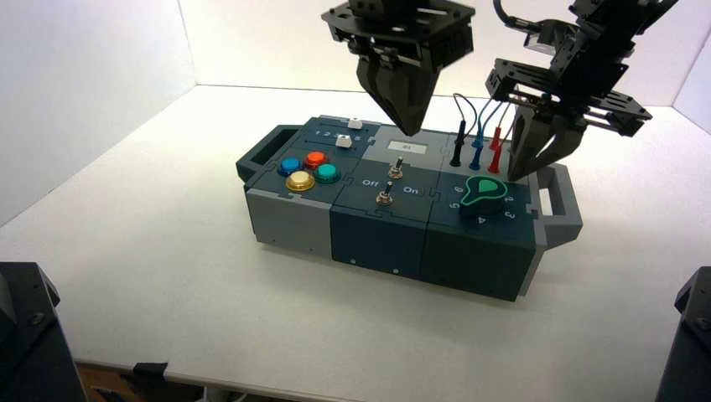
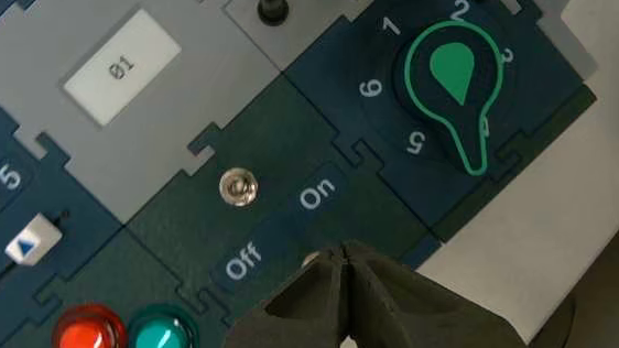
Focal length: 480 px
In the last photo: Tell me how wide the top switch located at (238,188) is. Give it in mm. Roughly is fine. 17 mm
